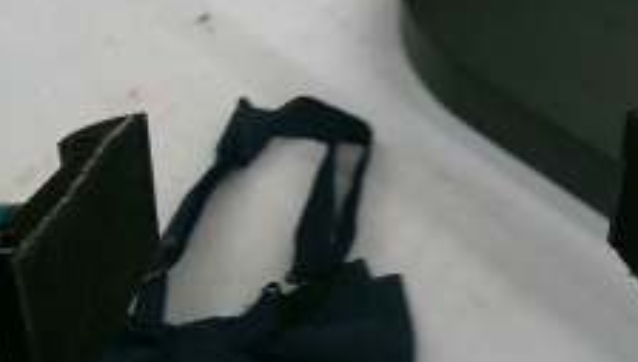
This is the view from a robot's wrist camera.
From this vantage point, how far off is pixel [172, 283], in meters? The camera is 0.211 m from pixel [172, 283].
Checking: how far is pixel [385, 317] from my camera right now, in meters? Maybe 0.189 m.
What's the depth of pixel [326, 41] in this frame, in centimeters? Roughly 26.4 cm from the viewpoint.
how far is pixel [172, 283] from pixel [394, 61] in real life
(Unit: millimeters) 123 mm or so.
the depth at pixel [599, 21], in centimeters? Approximately 25.1 cm.
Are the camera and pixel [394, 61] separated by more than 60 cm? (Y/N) N
